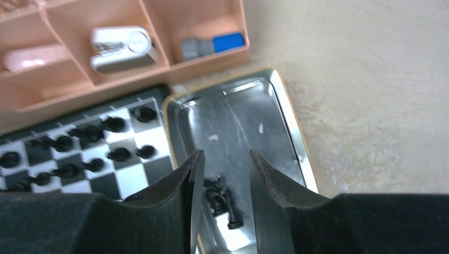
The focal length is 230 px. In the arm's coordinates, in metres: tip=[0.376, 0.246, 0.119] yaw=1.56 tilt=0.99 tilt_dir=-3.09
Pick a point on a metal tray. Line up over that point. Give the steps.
Metal tray: at (230, 118)
Where the gripper would land: (235, 153)
Gap right in the picture ≈ -0.006 m
Gap up in the picture ≈ 0.038 m
Picture right, in the arm's axes = (cos(yaw), sin(yaw)) = (cos(1.56), sin(1.56)) = (0.011, 1.000)
Picture up, in the arm's axes = (-sin(yaw), cos(yaw)) = (-1.000, 0.011)
Move = gap right × picture right + gap up × picture up = -0.006 × (0.011, 1.000) + 0.038 × (-1.000, 0.011) = (-0.038, -0.006) m
Goal = tip + move = (0.376, 0.246) + (-0.038, -0.006) = (0.338, 0.240) m
Distance to move = √((-0.038)² + (-0.006)²) = 0.038 m
Lined up before moving (within 0.02 m)? 0.038 ≥ 0.02, so no
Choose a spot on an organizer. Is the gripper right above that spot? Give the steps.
Organizer: at (50, 89)
Where the gripper would land: (235, 153)
Gap right in the picture ≈ -0.211 m
Gap up in the picture ≈ 0.072 m
Picture right, in the arm's axes = (cos(yaw), sin(yaw)) = (cos(1.56), sin(1.56)) = (0.011, 1.000)
Picture up, in the arm's axes = (-sin(yaw), cos(yaw)) = (-1.000, 0.011)
Move = gap right × picture right + gap up × picture up = -0.211 × (0.011, 1.000) + 0.072 × (-1.000, 0.011) = (-0.074, -0.210) m
Goal = tip + move = (0.376, 0.246) + (-0.074, -0.210) = (0.302, 0.036) m
Distance to move = √((-0.074)² + (-0.210)²) = 0.223 m
Lined up (within 0.02 m)? 0.223 ≥ 0.02, so no
